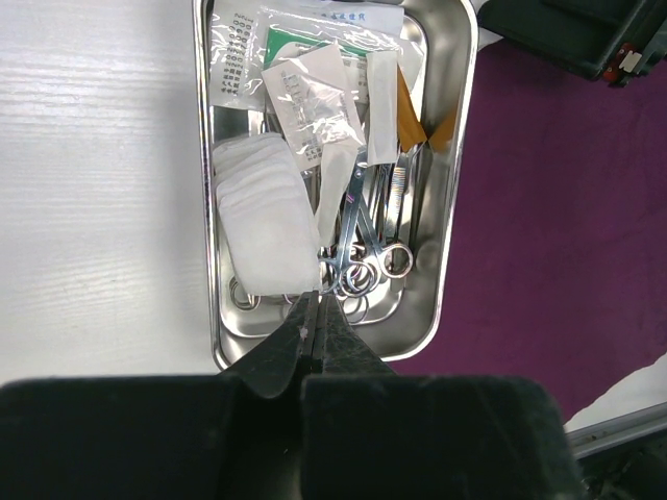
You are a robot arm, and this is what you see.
Question: Is the surface at 198,334 set back farther from the camera than the surface at 583,399? Return a boolean.
Answer: False

Question: Say the depth of the surface at 300,370. Measure in inches.
Answer: About 3.1 inches.

Question: how far apart the surface at 412,85 and the surface at 405,232
Measure in inches.
Answer: About 4.1 inches.

Question: Let me know the depth of the surface at 405,232. Measure in inches.
Answer: About 12.1 inches.

Question: depth from camera for the surface at 427,154
Measure in inches.
Answer: About 11.3 inches.

Question: What's the range from the camera to the surface at 268,300 (inches)?
Answer: About 11.3 inches.

